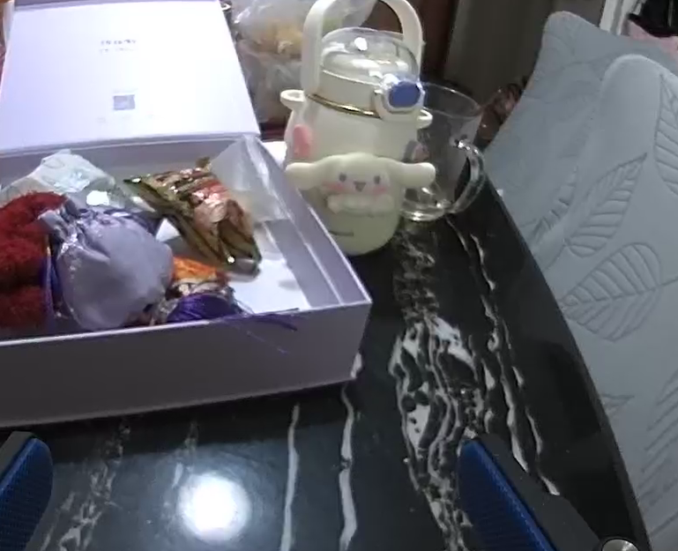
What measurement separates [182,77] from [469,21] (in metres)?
3.614

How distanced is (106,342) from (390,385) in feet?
0.551

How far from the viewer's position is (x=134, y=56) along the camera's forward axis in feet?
1.458

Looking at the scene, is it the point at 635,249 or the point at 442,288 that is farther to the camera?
the point at 635,249

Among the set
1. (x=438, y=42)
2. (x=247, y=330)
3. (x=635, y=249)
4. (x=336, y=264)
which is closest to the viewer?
(x=247, y=330)

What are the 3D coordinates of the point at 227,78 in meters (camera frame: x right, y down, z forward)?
(-0.098, -0.180, 0.463)

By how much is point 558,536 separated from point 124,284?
0.236 meters

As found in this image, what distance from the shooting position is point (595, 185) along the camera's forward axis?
1.758ft

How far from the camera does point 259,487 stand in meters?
0.248

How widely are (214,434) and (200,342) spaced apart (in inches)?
2.04

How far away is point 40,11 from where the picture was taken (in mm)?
444

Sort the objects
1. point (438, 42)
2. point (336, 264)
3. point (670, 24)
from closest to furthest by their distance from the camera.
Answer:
point (336, 264) → point (670, 24) → point (438, 42)

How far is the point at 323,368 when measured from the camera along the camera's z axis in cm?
30.2

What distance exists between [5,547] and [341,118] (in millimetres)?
320

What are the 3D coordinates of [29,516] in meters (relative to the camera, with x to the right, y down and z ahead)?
(-0.062, 0.050, 0.091)

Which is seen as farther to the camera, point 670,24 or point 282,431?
point 670,24

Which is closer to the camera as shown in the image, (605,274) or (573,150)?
(605,274)

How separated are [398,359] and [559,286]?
0.936 feet

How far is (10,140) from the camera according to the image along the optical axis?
362mm

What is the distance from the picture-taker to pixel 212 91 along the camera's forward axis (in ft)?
1.471

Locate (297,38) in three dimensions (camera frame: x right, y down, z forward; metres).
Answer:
(-0.039, -0.259, 0.553)

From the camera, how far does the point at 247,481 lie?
0.249 metres

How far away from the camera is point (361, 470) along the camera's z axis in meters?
0.268
